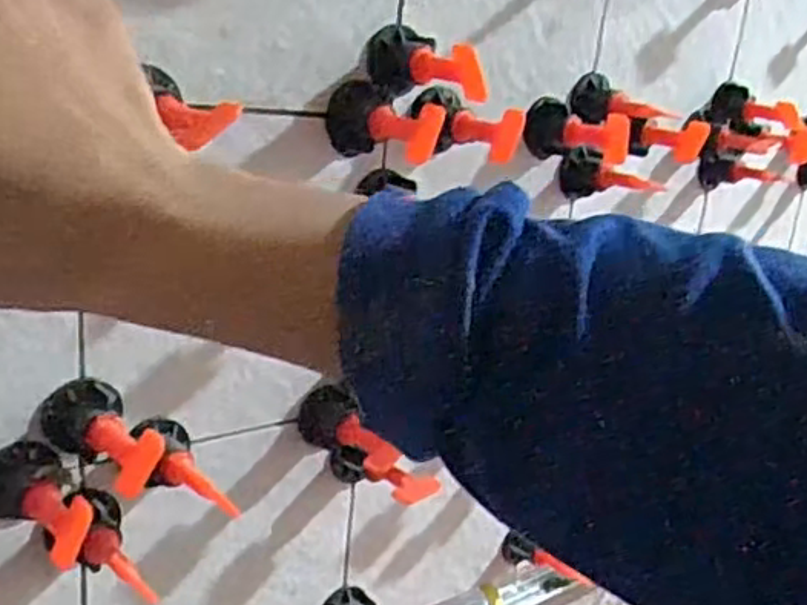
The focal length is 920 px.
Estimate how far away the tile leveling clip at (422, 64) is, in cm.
41.9
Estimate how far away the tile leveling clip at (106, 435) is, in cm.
36.3
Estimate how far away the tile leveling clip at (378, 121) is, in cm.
41.2
